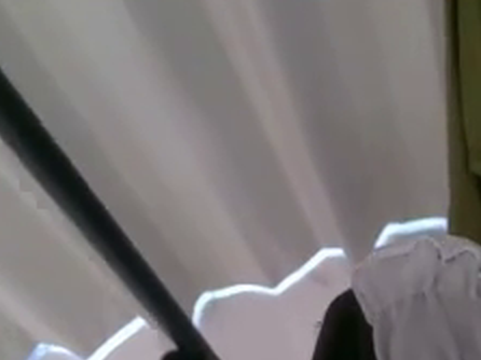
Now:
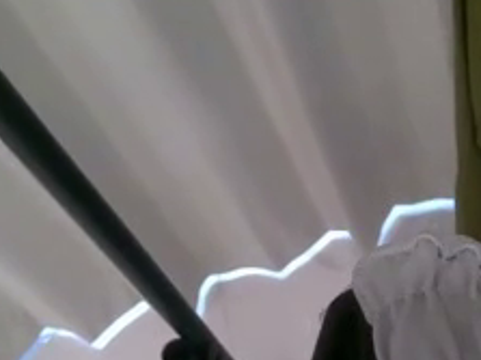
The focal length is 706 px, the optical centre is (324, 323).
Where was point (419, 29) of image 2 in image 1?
[413, 53]
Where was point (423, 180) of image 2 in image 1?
[416, 201]
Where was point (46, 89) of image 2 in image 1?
[47, 107]
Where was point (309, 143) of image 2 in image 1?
[304, 163]
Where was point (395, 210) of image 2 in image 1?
[388, 228]
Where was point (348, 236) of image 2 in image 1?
[342, 253]
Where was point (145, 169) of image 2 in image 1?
[142, 186]
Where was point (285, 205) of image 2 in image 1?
[280, 223]
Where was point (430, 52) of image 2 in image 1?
[423, 76]
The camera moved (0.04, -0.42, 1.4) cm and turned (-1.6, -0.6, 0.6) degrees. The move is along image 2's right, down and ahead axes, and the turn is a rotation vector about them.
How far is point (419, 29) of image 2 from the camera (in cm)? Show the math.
Match in image 1: (413, 53)
Lens distortion: small
With the camera's turn undone = (413, 53) rotated by (1.6, 0.6, -0.6) degrees = (419, 29)
Disparity in x = 419 - 419 = 0 px, too small to triangulate
Depth ≈ 105.6 cm
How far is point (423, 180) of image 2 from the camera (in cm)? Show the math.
Match in image 1: (416, 201)
Lens distortion: small
With the camera's turn undone = (416, 201) rotated by (1.6, 0.6, -0.6) degrees = (423, 179)
Disparity in y = 179 - 180 = -1 px, too small to triangulate
Depth ≈ 137.2 cm
